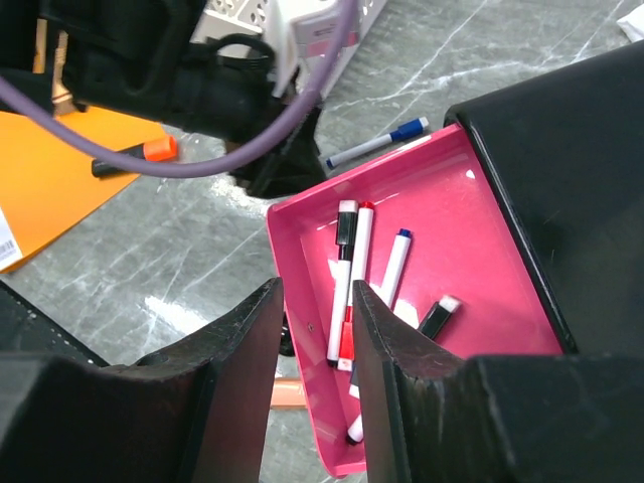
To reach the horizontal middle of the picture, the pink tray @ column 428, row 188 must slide left.
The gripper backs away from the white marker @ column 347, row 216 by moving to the left.
